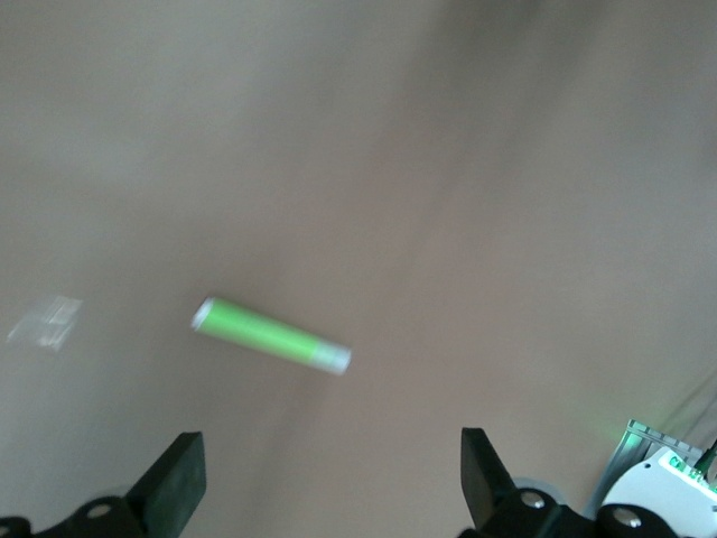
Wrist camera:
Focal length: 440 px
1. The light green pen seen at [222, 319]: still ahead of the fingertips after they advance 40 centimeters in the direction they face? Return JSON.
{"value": false}
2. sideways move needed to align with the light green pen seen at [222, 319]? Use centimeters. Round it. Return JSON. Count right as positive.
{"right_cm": -10}
